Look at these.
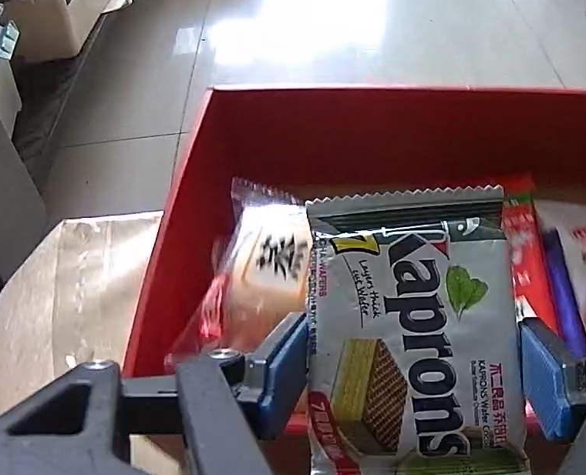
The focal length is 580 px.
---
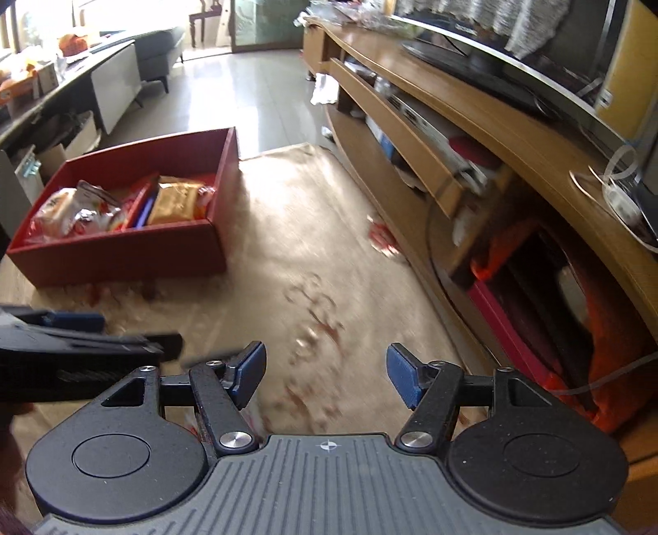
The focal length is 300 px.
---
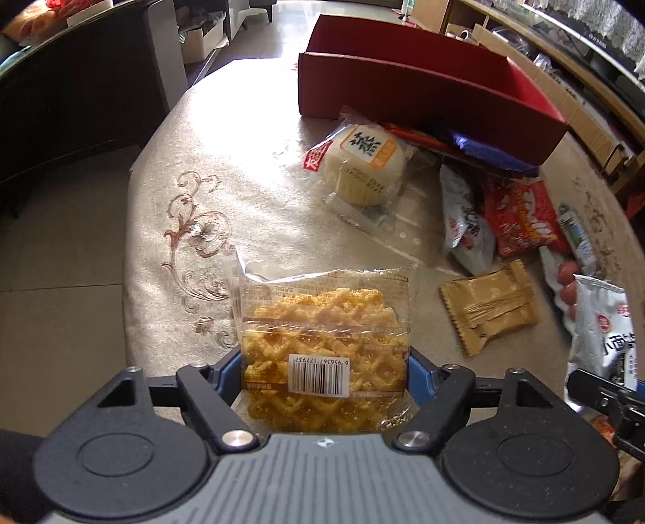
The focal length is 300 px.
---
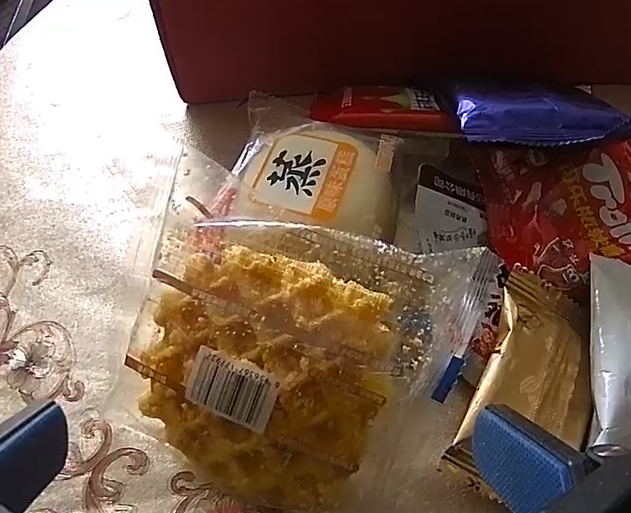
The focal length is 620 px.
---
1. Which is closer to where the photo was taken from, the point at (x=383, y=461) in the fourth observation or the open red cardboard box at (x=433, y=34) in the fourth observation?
The point at (x=383, y=461) in the fourth observation
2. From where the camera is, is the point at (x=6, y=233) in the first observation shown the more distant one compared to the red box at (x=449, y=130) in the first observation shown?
Yes
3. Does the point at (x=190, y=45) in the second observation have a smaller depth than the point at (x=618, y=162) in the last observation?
No
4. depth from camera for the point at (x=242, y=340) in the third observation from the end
Around 9.9 inches
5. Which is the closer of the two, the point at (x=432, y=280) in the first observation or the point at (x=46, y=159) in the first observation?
The point at (x=432, y=280) in the first observation
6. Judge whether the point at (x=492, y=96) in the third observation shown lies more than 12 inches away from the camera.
No
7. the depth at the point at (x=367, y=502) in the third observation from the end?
Around 1.6 inches
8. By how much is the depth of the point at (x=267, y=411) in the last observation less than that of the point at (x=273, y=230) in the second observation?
6.1 inches
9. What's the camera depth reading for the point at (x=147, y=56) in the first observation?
Around 36.4 inches
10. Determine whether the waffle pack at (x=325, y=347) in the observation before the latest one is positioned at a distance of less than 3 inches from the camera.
No
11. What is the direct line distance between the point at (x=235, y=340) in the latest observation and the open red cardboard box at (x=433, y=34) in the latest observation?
Around 7.0 inches
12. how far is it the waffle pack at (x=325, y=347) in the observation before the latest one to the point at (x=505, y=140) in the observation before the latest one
Around 11.0 inches
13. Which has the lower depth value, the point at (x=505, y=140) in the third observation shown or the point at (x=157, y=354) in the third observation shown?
The point at (x=157, y=354) in the third observation shown
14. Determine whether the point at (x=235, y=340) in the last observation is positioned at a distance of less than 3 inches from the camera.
No
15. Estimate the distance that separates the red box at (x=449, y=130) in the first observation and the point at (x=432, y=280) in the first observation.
Around 6.9 inches
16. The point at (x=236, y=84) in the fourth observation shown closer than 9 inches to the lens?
No
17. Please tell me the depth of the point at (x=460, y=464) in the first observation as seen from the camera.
Around 5.0 inches
